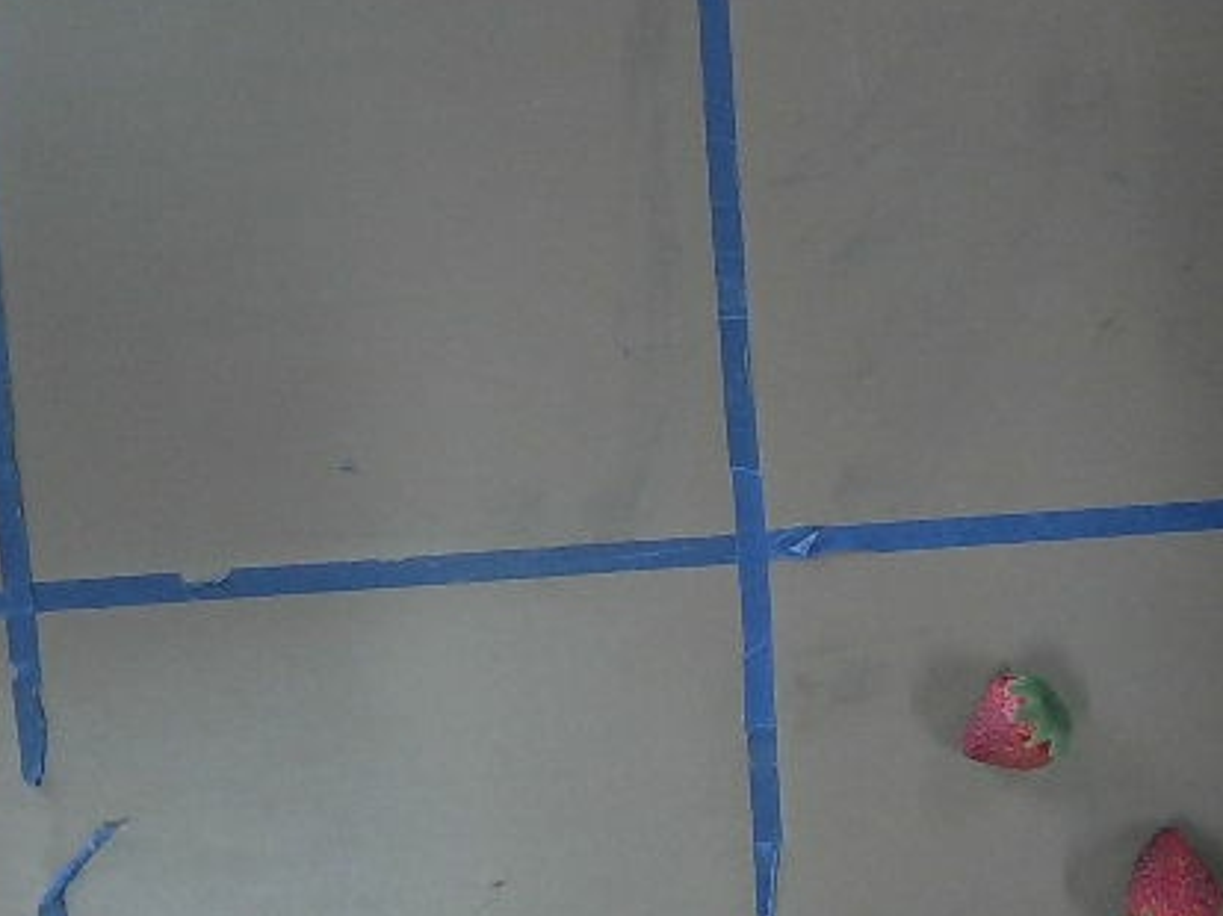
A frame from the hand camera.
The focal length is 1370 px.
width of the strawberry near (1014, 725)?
32 mm
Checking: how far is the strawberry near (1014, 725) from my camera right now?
439 mm
